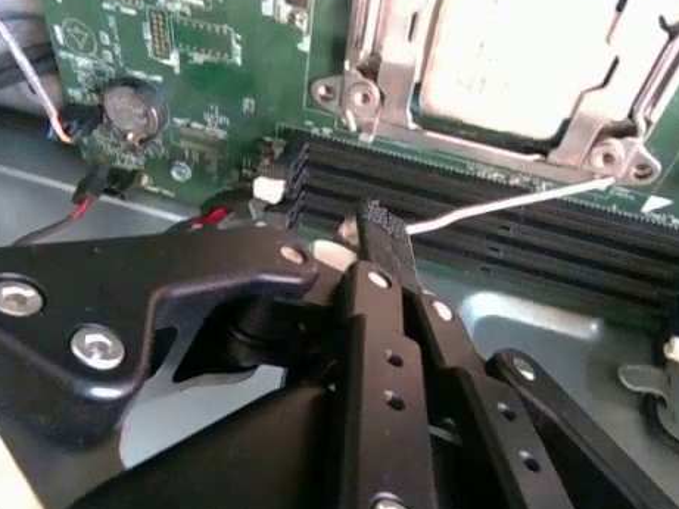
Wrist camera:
Q1. Which lies at a shorter distance from the camera: pixel (120, 152) or the thin silver locking lever located at (522, 199)?
A) the thin silver locking lever located at (522, 199)
B) pixel (120, 152)
A1. A

Q2. I'd like to know which is nearer the camera: the coin battery located at (134, 109) or the cpu cover located at (370, 38).
A) the cpu cover
B) the coin battery
A2. A

Q3. Of the two, pixel (382, 321) and pixel (529, 102), which is closest to the camera?
A) pixel (382, 321)
B) pixel (529, 102)
A3. A

Q4. How far into the scene is pixel (449, 267), counting from the camera?
A) 21 cm
B) 137 cm
C) 74 cm
D) 40 cm
A4. A

Q5. Please determine how far apart pixel (597, 403) and the cpu cover located at (370, 38) are.
A) 7 cm
B) 14 cm
A5. B

